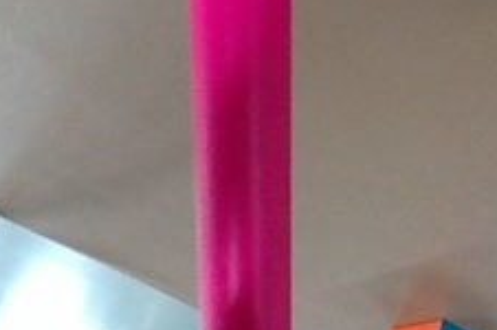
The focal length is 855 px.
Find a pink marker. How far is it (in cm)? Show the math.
Location: (245, 144)
Opposite edges: (199, 231), (291, 231)
Apparent size = 291 - 199 = 92 px
Actual size ≈ 1.3 cm
Depth = focal length × actual size / apparent size = 855 × 1.3 / 92 = 12.1 cm
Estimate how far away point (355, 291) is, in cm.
59.9
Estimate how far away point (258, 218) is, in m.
0.121
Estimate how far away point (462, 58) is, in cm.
34.4
